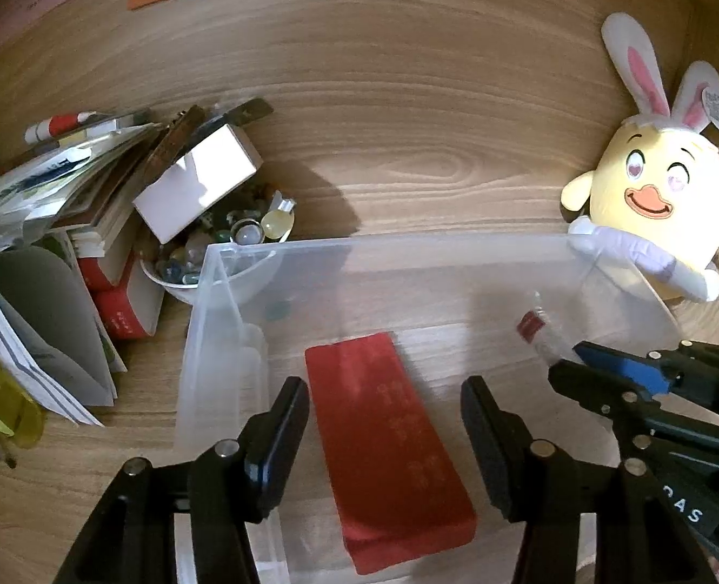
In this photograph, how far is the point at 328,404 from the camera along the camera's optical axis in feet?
0.542

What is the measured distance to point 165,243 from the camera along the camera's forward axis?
171mm

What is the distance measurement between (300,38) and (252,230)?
0.136 metres

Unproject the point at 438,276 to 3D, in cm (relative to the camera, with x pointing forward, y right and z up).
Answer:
(18.5, 4.4, 0.9)

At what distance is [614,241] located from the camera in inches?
8.28

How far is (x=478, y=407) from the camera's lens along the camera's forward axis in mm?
90

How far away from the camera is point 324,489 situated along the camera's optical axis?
145mm

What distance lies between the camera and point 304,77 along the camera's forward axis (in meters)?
0.194

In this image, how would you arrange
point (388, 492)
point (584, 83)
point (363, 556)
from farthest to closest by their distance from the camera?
point (584, 83) → point (388, 492) → point (363, 556)

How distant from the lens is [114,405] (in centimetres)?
16.4

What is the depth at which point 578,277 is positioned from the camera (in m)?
0.213

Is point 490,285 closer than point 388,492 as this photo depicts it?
No

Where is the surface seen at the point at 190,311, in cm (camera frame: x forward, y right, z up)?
(22.0, -12.4, -1.3)

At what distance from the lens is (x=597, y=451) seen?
151mm

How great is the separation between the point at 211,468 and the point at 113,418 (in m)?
0.157

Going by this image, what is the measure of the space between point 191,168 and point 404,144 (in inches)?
6.47

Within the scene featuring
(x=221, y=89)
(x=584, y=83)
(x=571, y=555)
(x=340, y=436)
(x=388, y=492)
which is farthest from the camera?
(x=584, y=83)

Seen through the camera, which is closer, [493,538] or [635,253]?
[493,538]

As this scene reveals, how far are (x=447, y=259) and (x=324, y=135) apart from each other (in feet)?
0.447

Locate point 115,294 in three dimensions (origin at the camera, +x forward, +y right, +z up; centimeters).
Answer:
(16.0, -14.7, -0.1)

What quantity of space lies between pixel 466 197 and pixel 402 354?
173 millimetres

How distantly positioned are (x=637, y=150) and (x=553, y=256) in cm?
15.4

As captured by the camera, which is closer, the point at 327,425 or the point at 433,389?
the point at 327,425
